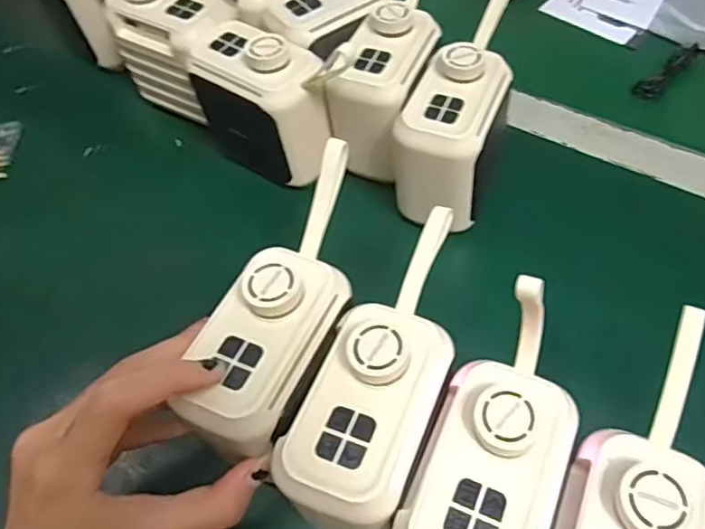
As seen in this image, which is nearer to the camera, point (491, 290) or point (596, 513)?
point (596, 513)

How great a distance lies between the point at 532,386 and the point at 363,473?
2.88 inches

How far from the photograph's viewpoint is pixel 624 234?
0.389 meters

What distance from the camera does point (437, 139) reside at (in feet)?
1.070

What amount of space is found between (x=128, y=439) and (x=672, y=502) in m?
0.238

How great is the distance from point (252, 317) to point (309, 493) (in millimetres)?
79

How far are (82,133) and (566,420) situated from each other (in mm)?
428

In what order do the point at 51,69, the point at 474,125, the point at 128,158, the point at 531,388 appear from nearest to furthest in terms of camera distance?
the point at 531,388 < the point at 474,125 < the point at 128,158 < the point at 51,69

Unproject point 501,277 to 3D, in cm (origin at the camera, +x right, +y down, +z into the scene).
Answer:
(10.1, 0.9, 39.6)

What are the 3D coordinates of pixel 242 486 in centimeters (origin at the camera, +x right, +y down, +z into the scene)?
(-4.5, 9.4, 26.8)

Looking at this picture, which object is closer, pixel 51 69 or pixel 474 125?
pixel 474 125

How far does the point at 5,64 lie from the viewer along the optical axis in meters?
0.557

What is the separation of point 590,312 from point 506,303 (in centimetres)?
5.4

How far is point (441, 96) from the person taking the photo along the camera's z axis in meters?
0.341

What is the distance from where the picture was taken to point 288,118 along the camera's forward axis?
0.376m

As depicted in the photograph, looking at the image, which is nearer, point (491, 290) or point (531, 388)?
point (531, 388)

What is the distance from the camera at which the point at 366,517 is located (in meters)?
0.227

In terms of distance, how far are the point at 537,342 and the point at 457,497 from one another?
0.227ft

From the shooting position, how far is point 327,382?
25.2 centimetres

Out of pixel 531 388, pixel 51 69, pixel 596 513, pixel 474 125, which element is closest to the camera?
pixel 596 513

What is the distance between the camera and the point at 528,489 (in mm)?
218

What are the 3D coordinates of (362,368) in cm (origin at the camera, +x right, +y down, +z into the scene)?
(0.5, 4.1, 24.3)

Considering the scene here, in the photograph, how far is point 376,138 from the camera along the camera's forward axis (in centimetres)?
37.8
